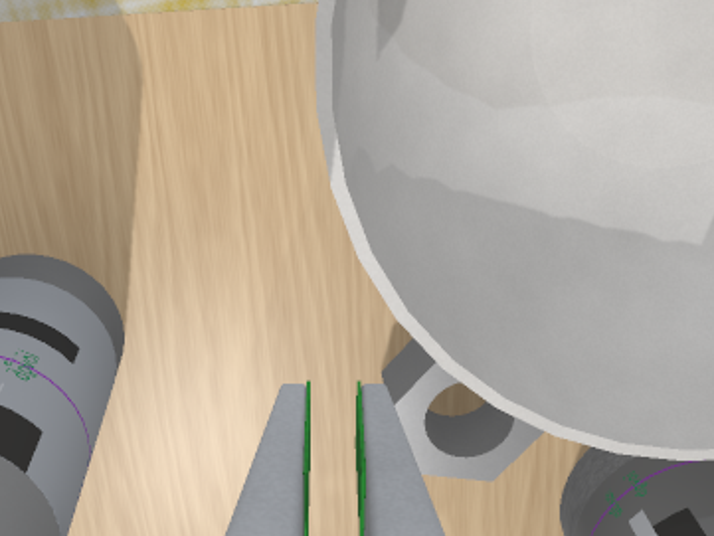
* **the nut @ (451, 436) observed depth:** 25.8 centimeters
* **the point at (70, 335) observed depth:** 21.1 centimeters
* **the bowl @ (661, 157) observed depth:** 23.6 centimeters
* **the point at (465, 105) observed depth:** 21.8 centimeters
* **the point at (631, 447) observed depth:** 20.9 centimeters
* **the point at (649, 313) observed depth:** 23.3 centimeters
